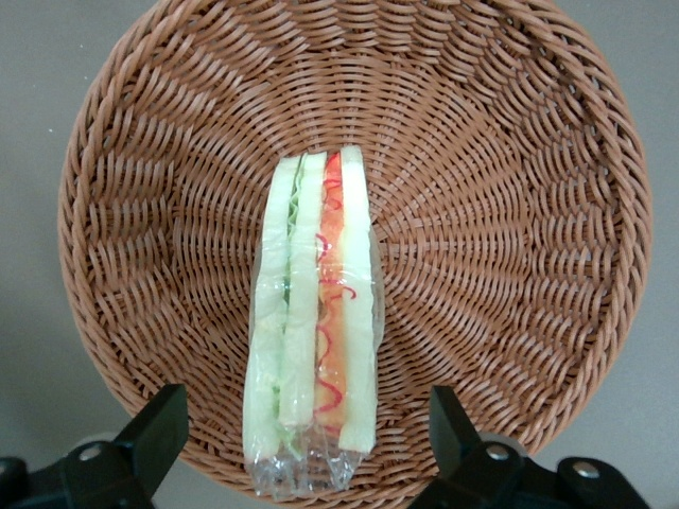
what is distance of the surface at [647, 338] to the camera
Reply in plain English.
Along the camera's viewing axis, the surface at [647, 338] is 269 mm out.
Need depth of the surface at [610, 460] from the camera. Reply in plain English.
In this image, the depth of the surface at [610, 460] is roughly 285 mm.
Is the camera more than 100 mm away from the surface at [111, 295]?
Yes.
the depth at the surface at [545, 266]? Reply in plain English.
Looking through the camera, the surface at [545, 266] is about 236 mm away.
